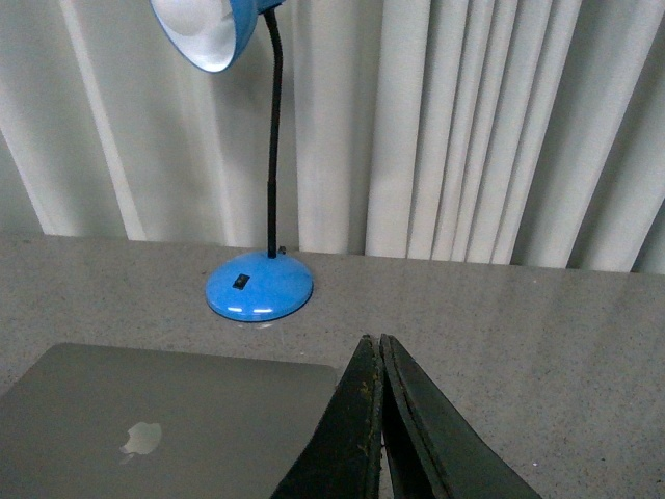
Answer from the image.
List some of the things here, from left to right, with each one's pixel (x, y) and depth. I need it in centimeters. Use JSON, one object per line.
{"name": "gray laptop", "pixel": [87, 422], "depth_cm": 36.5}
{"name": "blue desk lamp", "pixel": [269, 285], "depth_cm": 51.8}
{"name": "white curtain", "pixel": [527, 132], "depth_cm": 49.8}

